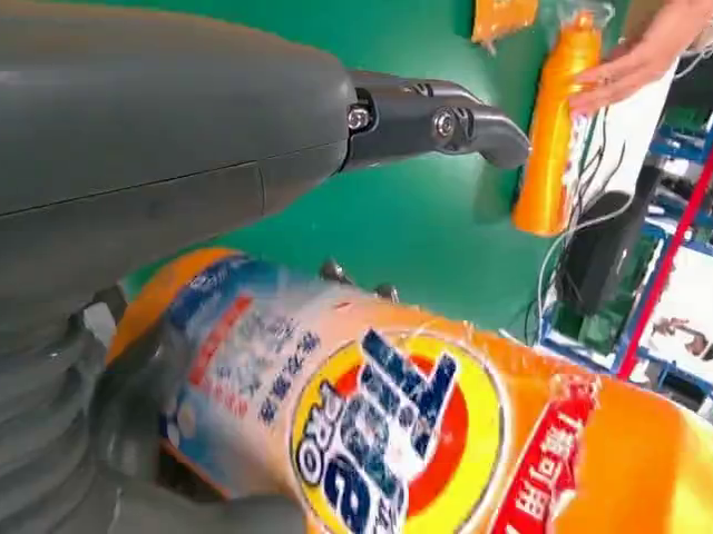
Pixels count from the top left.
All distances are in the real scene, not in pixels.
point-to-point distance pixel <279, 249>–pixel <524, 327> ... 63.3 centimetres
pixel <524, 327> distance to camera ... 83.1 centimetres
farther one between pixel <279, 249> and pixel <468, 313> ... pixel <468, 313>
